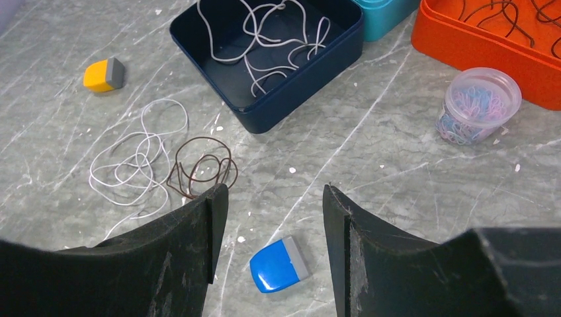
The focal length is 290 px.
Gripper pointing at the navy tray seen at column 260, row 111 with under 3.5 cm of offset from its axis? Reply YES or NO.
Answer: NO.
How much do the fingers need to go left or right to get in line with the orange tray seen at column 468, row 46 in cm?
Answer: right by 19.6
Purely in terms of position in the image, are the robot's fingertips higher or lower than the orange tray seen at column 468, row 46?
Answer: Lower.
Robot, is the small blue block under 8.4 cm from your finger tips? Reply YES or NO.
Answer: NO.
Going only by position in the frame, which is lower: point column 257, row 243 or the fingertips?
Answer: Point column 257, row 243.
